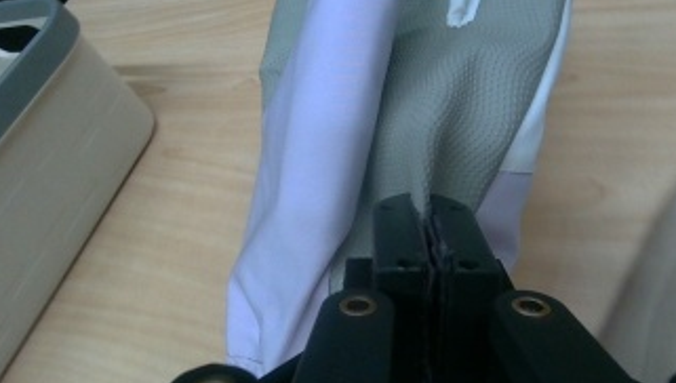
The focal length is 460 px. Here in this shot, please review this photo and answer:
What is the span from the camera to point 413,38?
0.128 metres

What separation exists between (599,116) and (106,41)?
1.323 feet

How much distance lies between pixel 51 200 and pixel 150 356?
10.6 cm

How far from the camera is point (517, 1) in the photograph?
115mm

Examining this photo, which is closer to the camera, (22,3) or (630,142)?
(630,142)

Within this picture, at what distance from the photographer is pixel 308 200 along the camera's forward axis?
0.337 feet

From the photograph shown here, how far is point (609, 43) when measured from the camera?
0.716 ft

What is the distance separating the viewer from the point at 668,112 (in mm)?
187

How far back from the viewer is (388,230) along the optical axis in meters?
0.089

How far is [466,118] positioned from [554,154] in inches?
4.36

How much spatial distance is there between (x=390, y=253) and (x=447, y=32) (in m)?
0.068

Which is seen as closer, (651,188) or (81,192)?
(651,188)

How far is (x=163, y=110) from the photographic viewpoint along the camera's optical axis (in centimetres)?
32.9

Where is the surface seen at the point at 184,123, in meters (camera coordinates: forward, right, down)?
(0.312, -0.101, -0.045)

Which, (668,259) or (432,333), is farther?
(668,259)

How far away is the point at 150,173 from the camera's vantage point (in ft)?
0.974

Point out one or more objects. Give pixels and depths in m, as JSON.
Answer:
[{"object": "grey palm fabric", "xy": [449, 116], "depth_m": 0.106}]

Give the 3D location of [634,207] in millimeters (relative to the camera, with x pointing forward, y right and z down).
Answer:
(171, 117, 6)
